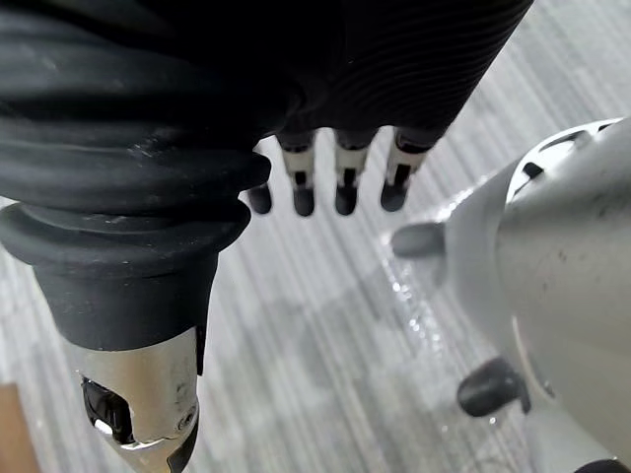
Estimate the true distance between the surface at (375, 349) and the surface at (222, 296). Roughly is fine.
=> approx 33 cm
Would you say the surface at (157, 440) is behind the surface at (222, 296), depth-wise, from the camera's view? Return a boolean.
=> false
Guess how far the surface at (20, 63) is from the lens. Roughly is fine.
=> Roughly 4 cm.
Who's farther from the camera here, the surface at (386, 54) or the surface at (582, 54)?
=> The surface at (582, 54) is further.
